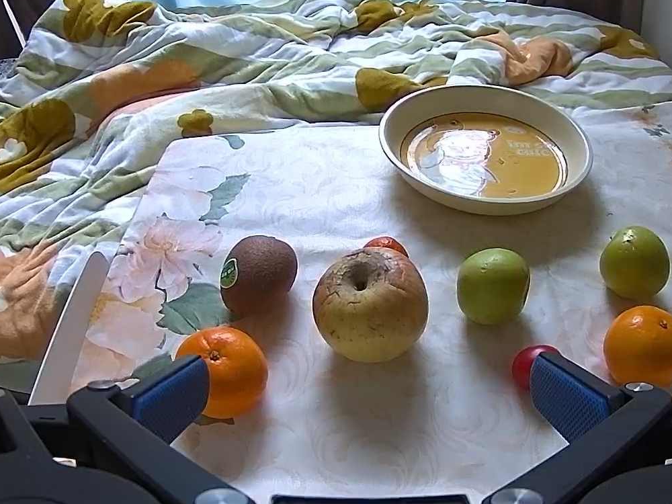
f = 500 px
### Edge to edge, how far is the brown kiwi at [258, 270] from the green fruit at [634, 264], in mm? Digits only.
216

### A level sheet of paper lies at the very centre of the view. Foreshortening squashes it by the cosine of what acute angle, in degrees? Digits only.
44

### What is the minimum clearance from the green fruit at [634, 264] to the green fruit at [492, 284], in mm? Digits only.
69

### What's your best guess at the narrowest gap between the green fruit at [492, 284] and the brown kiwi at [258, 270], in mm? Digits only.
107

